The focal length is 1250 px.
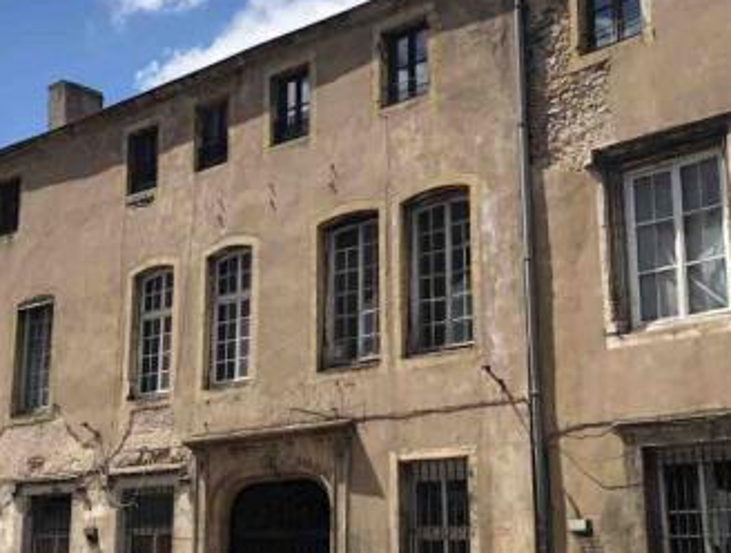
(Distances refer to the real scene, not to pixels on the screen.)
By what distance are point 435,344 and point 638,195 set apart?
320 cm

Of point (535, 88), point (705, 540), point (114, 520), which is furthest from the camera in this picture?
point (114, 520)

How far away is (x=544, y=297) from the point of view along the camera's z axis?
14.6 meters

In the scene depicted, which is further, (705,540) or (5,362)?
(5,362)

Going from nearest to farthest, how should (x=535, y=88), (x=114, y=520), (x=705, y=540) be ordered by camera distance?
1. (x=705, y=540)
2. (x=535, y=88)
3. (x=114, y=520)

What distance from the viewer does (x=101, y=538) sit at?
19.0 metres

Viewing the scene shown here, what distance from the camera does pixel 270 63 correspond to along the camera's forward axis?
18561 mm

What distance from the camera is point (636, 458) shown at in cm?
1341

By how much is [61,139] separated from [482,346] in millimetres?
10128

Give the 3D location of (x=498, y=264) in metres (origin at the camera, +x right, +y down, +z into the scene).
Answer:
(1.58, -0.15, 15.14)

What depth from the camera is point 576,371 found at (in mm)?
14163

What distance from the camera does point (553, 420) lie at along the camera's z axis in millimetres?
14247

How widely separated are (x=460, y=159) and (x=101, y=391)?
7459mm

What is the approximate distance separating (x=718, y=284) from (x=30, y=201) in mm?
13202

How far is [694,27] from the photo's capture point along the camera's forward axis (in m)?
13.9

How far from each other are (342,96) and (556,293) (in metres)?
4.70

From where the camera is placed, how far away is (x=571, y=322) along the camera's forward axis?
14.3m

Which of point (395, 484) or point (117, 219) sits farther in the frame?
point (117, 219)

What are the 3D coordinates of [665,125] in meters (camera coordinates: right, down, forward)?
(3.26, -1.64, 13.92)

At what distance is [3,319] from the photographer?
22028 mm

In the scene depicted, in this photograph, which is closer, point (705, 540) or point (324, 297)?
point (705, 540)

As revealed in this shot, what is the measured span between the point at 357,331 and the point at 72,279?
253 inches

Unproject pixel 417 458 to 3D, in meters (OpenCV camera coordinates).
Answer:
(0.63, 2.22, 15.35)
